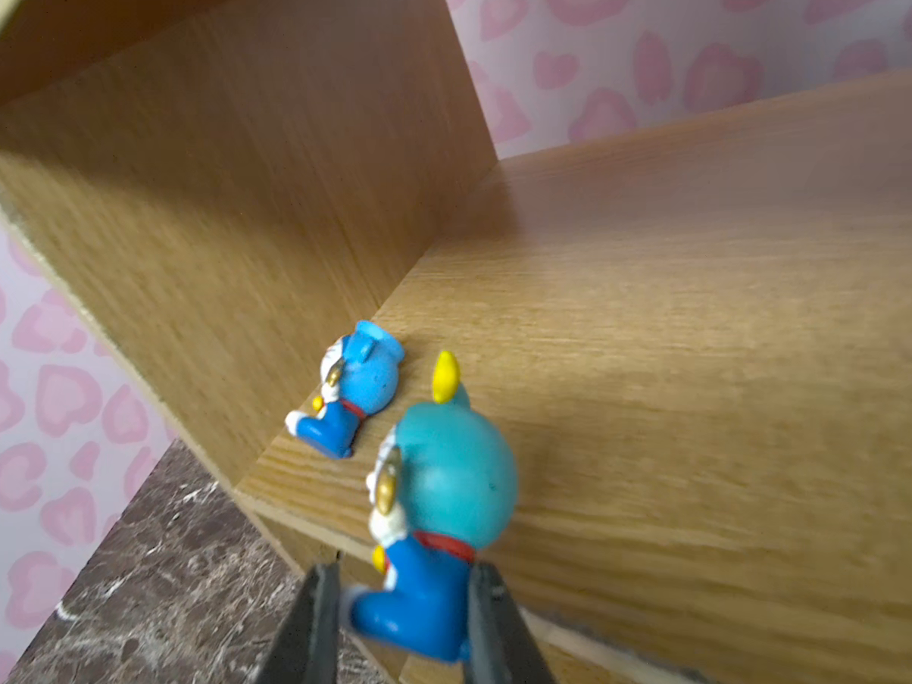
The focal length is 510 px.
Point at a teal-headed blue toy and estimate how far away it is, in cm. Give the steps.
Pixel: (446, 480)
Endpoints: (393, 644), (470, 403)
Size in pixels = √((470 − 393)² + (644 − 403)²) = 253 px
Real size ≈ 4.8 cm
Distance from the camera = focal length × real size / size in pixels = 510 × 4.8 / 253 = 9.7 cm
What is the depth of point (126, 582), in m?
0.45
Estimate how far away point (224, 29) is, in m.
0.20
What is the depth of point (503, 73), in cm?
45.4
